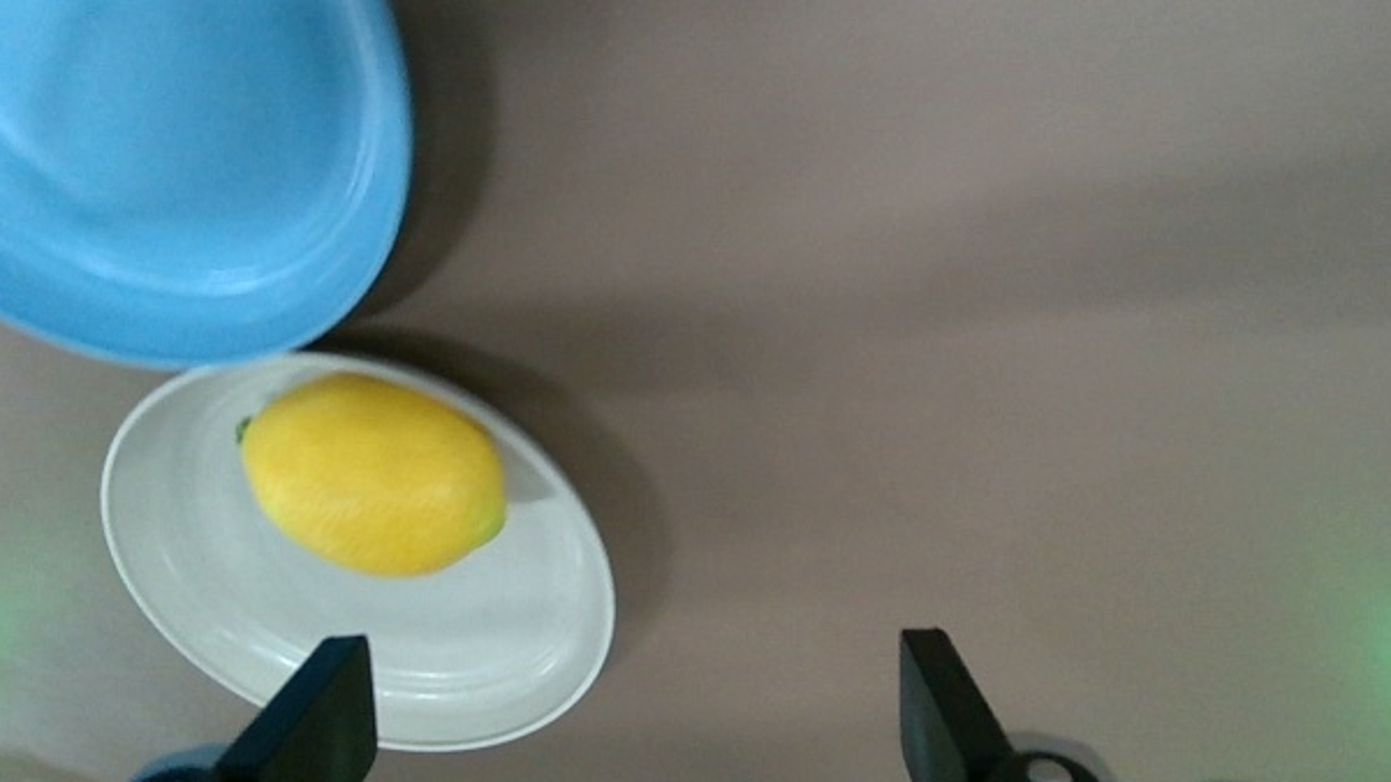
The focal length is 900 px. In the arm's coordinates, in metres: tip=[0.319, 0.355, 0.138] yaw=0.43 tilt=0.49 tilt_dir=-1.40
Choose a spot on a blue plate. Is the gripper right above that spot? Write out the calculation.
Blue plate: pixel (163, 105)
Spot straight below the gripper: (719, 261)
Error right in the image ~ -0.169 m
Error up in the image ~ 0.044 m
Image right, in the arm's axes = (cos(yaw), sin(yaw)) = (cos(0.43), sin(0.43)) = (0.909, 0.417)
Image up, in the arm's axes = (-sin(yaw), cos(yaw)) = (-0.417, 0.909)
Move = error right * image right + error up * image up = -0.169 * (0.909, 0.417) + 0.044 * (-0.417, 0.909) = (-0.172, -0.030) m
Goal = tip + move = (0.319, 0.355) + (-0.172, -0.030) = (0.147, 0.325) m
Length of the move = sqrt((-0.172)**2 + (-0.030)**2) = 0.175 m
Lined up (within 0.02 m)? 0.175 >= 0.02, so no
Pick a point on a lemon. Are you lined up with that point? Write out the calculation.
Lemon: pixel (371, 475)
Spot straight below the gripper: (719, 261)
Error right in the image ~ -0.105 m
Error up in the image ~ -0.058 m
Image right, in the arm's axes = (cos(yaw), sin(yaw)) = (cos(0.43), sin(0.43)) = (0.909, 0.417)
Image up, in the arm's axes = (-sin(yaw), cos(yaw)) = (-0.417, 0.909)
Move = error right * image right + error up * image up = -0.105 * (0.909, 0.417) + (-0.058) * (-0.417, 0.909) = (-0.071, -0.097) m
Goal = tip + move = (0.319, 0.355) + (-0.071, -0.097) = (0.248, 0.258) m
Length of the move = sqrt((-0.071)**2 + (-0.097)**2) = 0.120 m
Lined up (within 0.02 m)? 0.120 >= 0.02, so no
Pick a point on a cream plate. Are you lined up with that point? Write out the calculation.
Cream plate: pixel (508, 648)
Spot straight below the gripper: (719, 261)
Error right in the image ~ -0.088 m
Error up in the image ~ -0.191 m
Image right, in the arm's axes = (cos(yaw), sin(yaw)) = (cos(0.43), sin(0.43)) = (0.909, 0.417)
Image up, in the arm's axes = (-sin(yaw), cos(yaw)) = (-0.417, 0.909)
Move = error right * image right + error up * image up = -0.088 * (0.909, 0.417) + (-0.191) * (-0.417, 0.909) = (0.000, -0.210) m
Goal = tip + move = (0.319, 0.355) + (0.000, -0.210) = (0.319, 0.145) m
Length of the move = sqrt(0.000**2 + (-0.210)**2) = 0.210 m
Lined up (within 0.02 m)? 0.210 >= 0.02, so no
